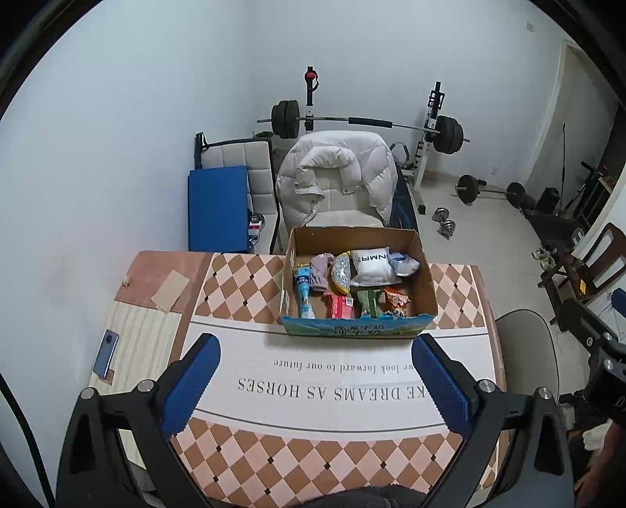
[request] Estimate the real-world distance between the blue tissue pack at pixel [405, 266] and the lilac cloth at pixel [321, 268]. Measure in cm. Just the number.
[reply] 20.5
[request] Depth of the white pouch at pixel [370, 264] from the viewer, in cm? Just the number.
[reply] 57.3
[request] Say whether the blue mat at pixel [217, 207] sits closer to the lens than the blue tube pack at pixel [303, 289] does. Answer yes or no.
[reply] no
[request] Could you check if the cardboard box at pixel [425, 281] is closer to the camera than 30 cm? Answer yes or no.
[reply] no
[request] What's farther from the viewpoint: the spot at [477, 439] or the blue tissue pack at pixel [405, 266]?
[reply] blue tissue pack at pixel [405, 266]
